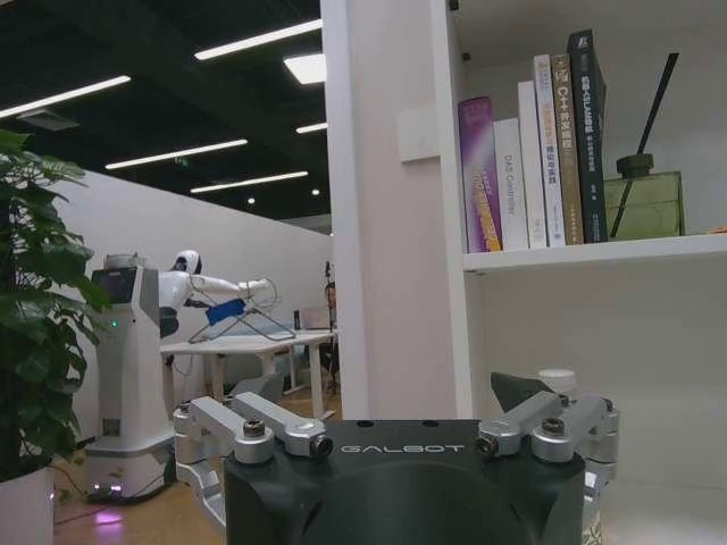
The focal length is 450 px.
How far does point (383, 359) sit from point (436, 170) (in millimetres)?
341

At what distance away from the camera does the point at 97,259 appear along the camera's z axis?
11.865 feet

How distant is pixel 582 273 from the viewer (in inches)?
26.97

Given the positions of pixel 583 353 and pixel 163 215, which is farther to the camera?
pixel 163 215

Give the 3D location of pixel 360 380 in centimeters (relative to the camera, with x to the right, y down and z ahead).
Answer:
(-0.1, 18.0, 79.4)

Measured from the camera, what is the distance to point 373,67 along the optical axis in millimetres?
816

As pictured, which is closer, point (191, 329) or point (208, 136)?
point (191, 329)

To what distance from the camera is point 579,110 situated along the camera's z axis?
52.3cm

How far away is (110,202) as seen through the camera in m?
3.806

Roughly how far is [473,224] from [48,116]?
718.1cm

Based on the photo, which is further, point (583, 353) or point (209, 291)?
point (209, 291)

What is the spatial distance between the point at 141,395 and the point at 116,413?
152 mm

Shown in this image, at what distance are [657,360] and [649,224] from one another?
22.8 centimetres

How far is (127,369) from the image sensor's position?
7.816ft

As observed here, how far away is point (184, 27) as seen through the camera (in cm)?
467.4

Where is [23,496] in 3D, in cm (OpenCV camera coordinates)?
(-129.6, 83.8, 173.3)

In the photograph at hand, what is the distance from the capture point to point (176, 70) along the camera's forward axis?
4719mm

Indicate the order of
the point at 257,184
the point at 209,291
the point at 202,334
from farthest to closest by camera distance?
the point at 257,184 → the point at 202,334 → the point at 209,291

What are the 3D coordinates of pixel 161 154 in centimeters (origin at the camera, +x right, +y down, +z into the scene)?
(-303.6, -188.7, 684.4)

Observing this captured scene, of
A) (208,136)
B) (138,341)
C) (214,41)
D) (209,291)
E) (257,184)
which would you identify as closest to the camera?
(138,341)

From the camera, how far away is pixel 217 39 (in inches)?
191.31

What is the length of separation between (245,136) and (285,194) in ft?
3.457

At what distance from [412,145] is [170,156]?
698.3 centimetres
